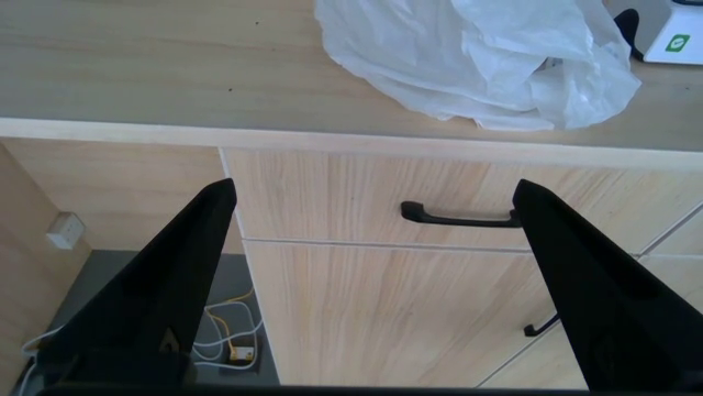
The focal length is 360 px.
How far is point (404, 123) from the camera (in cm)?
30.5
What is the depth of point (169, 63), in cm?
34.1
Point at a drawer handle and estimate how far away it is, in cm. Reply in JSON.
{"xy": [413, 213], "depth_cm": 35.3}
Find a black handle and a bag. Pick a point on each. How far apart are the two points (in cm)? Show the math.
Black handle: pixel (531, 333), depth ≈ 56.2 cm
Bag: pixel (513, 64), depth ≈ 23.5 cm
Gap in the image plane ≈ 34.6 cm
Depth gap = 56.2 - 23.5 = 32.7 cm
Straight-line distance = sqrt(gap in the image plane^2 + depth gap^2) = sqrt(34.6^2 + 32.7^2) = 47.6 cm
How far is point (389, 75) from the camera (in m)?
0.31
